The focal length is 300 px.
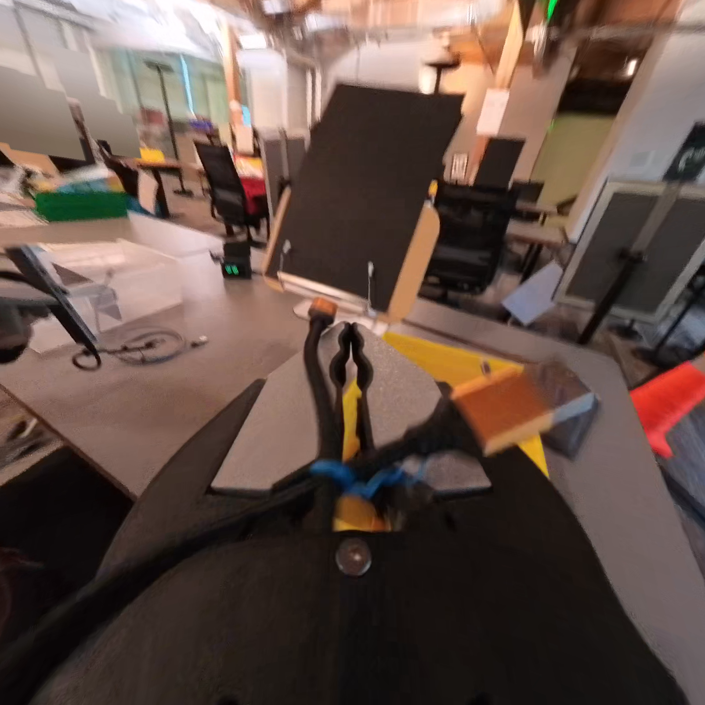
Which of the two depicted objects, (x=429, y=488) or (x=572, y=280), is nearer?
(x=429, y=488)

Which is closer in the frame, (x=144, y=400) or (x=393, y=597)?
(x=393, y=597)

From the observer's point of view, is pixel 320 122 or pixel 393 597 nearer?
pixel 393 597

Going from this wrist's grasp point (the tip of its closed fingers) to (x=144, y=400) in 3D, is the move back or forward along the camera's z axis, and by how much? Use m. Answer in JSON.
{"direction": "forward", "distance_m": 0.286}

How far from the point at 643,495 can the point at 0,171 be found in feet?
9.996

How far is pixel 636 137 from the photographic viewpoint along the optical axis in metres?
4.786

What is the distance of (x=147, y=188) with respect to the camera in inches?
148.46

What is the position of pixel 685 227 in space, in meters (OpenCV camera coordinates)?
(0.733, -0.275, 0.651)

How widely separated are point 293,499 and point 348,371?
46.4 cm

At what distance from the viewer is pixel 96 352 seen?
323mm

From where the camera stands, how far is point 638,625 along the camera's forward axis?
0.275 meters

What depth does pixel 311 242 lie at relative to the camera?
2.006ft

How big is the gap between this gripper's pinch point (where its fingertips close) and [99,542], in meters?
0.519

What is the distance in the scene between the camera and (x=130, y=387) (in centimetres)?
45.8

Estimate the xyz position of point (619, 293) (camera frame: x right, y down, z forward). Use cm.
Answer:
(66.0, -14.7, 73.1)

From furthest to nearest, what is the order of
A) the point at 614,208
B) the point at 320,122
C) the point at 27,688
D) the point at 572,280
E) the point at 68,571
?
the point at 572,280 > the point at 614,208 > the point at 320,122 > the point at 68,571 > the point at 27,688

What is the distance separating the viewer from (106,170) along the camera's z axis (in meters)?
1.206

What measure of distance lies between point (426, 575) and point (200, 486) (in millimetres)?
48

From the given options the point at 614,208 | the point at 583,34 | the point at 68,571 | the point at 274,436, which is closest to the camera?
the point at 274,436

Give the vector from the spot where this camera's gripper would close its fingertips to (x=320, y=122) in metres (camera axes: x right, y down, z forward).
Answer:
(-0.067, -0.478, 0.481)

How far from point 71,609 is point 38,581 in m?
0.504

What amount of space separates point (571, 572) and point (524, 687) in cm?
2.2

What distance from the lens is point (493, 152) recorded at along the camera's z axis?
2461 mm

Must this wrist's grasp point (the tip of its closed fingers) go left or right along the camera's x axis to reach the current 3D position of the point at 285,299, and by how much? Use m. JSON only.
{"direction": "left", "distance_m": 0.171}

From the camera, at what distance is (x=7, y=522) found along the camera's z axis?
0.420 metres

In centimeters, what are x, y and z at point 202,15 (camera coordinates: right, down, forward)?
(-240.8, -542.7, 476.0)

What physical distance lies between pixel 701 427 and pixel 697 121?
5712mm
